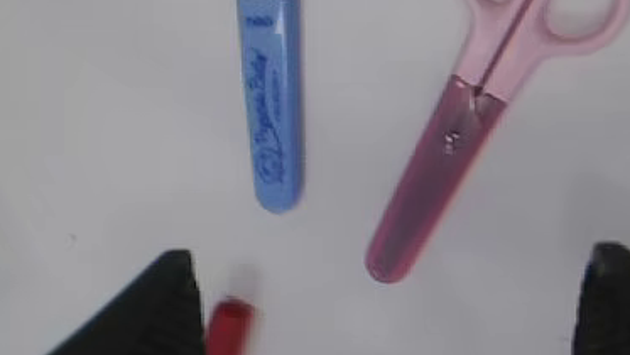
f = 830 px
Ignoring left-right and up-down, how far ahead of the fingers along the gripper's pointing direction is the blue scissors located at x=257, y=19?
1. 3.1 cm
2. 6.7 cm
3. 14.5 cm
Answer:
3. 14.5 cm
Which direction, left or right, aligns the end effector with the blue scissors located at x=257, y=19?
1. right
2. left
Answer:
2. left
